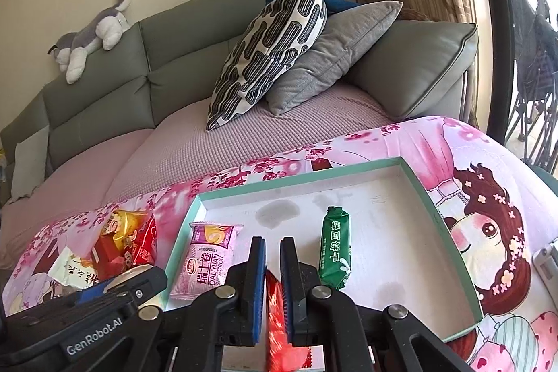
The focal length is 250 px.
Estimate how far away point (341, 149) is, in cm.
38.5
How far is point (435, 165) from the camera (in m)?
0.296
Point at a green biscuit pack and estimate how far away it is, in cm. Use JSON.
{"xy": [334, 249], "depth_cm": 20.0}
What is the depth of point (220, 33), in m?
0.900
